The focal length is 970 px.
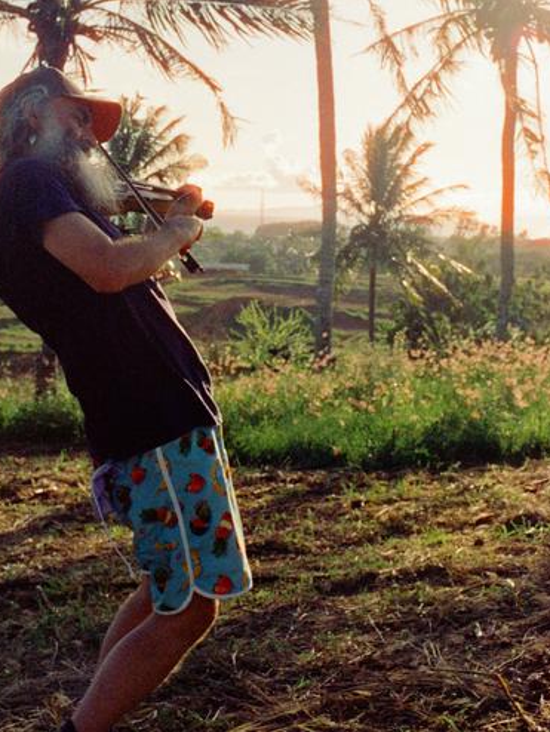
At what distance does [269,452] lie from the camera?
768 centimetres

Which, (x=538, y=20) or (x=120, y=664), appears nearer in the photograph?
(x=120, y=664)

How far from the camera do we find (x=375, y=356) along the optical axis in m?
10.2

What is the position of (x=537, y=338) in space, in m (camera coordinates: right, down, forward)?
(6.80, -0.76, 25.81)

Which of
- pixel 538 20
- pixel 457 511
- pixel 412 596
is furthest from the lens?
pixel 538 20

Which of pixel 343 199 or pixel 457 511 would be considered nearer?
pixel 457 511

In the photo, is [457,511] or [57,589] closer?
[57,589]

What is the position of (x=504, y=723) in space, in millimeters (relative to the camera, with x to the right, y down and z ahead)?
(576, 898, 2614)

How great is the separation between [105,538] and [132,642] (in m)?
3.13

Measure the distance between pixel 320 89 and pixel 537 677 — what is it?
13602 mm

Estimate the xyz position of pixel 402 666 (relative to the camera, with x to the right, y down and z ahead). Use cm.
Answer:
(38, 90, 308)

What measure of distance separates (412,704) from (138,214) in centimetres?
160

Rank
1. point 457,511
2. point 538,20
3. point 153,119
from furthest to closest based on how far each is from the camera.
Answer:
point 153,119
point 538,20
point 457,511

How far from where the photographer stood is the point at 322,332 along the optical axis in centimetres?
1552

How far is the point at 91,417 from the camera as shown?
238 cm

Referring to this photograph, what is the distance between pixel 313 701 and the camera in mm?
2868

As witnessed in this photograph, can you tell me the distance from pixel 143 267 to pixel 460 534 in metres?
3.06

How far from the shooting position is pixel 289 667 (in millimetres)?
3179

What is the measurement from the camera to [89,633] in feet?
12.3

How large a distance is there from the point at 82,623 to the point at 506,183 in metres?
18.4

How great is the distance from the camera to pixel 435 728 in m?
2.64

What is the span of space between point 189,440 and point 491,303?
1185 inches

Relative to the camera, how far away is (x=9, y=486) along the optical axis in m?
7.02
